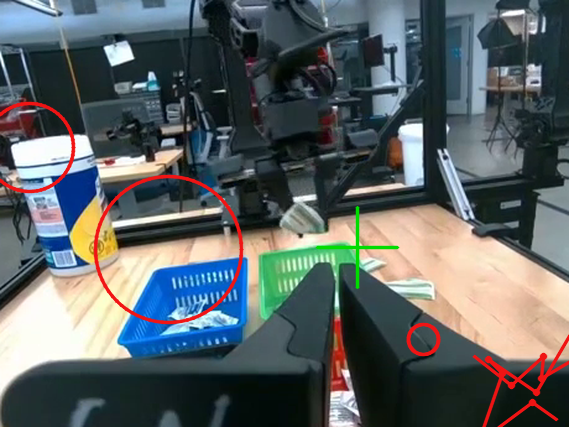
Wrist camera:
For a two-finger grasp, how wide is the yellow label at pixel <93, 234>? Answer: 60 mm
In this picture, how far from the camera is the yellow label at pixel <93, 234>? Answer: 604 mm
